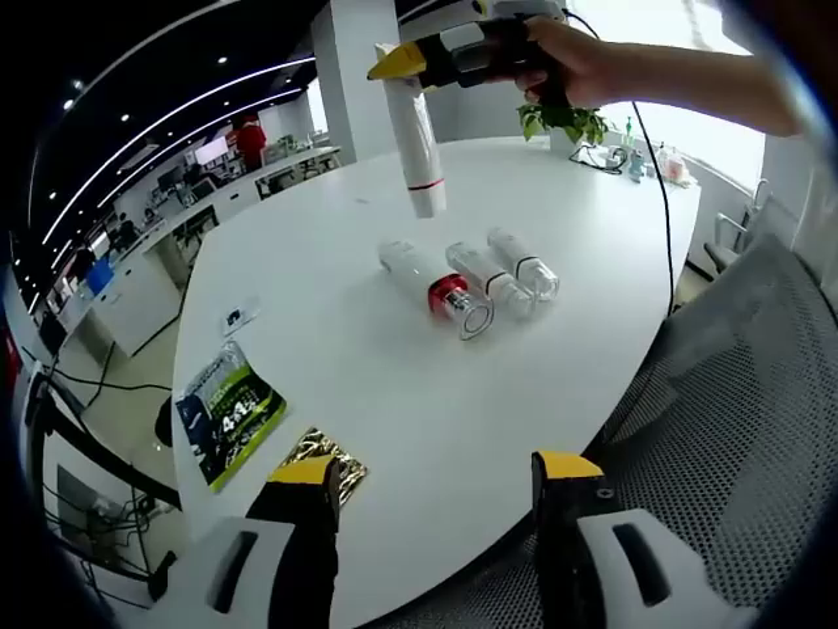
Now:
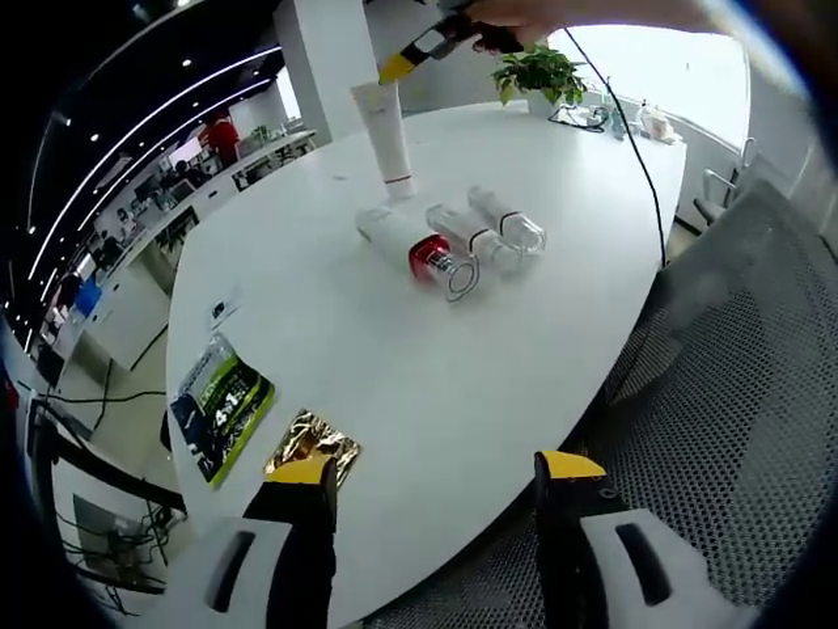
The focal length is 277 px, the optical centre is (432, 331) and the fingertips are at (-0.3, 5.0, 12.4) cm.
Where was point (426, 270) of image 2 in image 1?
[443, 307]
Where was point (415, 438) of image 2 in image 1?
[421, 465]
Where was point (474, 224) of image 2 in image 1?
[492, 266]
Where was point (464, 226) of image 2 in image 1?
[482, 267]
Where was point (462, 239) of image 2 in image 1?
[480, 280]
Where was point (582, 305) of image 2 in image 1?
[588, 352]
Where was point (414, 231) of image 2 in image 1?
[434, 268]
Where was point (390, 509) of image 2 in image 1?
[392, 528]
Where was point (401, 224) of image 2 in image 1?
[422, 260]
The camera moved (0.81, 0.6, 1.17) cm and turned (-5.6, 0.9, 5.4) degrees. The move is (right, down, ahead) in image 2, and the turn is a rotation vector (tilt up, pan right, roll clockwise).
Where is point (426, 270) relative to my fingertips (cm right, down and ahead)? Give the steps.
Same point in image 1: (443, 307)
Lens distortion: small
Without the rotation = (443, 307) rotated by (5.6, -0.9, -5.4) degrees = (435, 279)
Disparity in x = 435 − 426 = 9 px, too small to triangulate
Depth ≈ 23.5 cm
Right of the camera = (x − centre x) × depth ÷ focal length = (426 − 432) × 23.5 ÷ 277 = -0.5 cm
Down from the camera = (y − centre y) × depth ÷ focal length = (270 − 331) × 23.5 ÷ 277 = -5.2 cm
From the fingertips = (right, down, depth) − fingertips = (-0.5, -5.2, 23.5) − (-0.3, 5.0, 12.4) = (-0.2, -10.2, 11.1) cm
Between the fingers? no
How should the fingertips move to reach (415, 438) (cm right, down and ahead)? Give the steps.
Same point in image 1: (421, 465)
Lens distortion: small
Without the rotation = (421, 465) rotated by (5.6, -0.9, -5.4) degrees = (428, 434)
Disparity in x = 428 − 415 = 13 px
Pixels from centre = 428 − 432 = -4 px
Depth = (focal length × move right − pixels from centre × move ahead) ÷ disparity = (277 × 0.81 − (-4) × 1.17) ÷ 13 = (224.37 − (-4.68)) ÷ 13 = 229.05 ÷ 13 = 17.6 cm
Right of the camera ≈ -1.1 cm
Down from the camera ≈ 7.1 cm
From the fingertips = (right, down, depth) − fingertips = (-1.1, 7.1, 17.6) − (-0.3, 5.0, 12.4) = (-0.8, 2.1, 5.2) cm
Between the fingers? no
